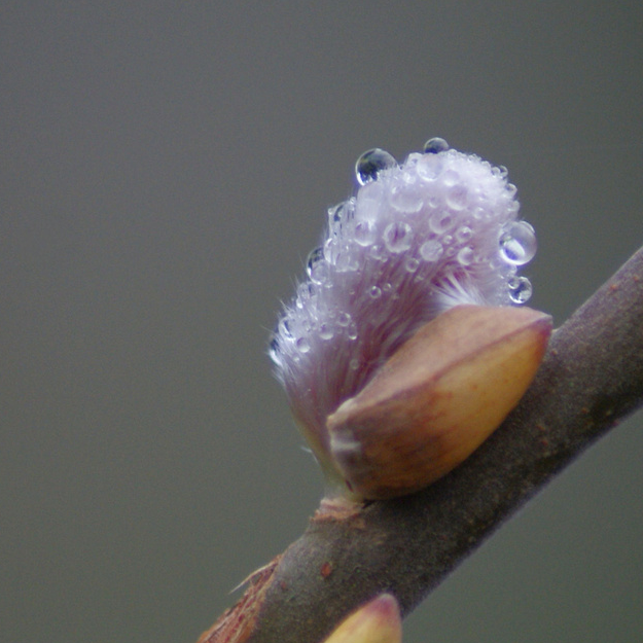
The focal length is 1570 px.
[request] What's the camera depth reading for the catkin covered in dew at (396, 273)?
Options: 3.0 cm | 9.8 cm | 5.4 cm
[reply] 5.4 cm
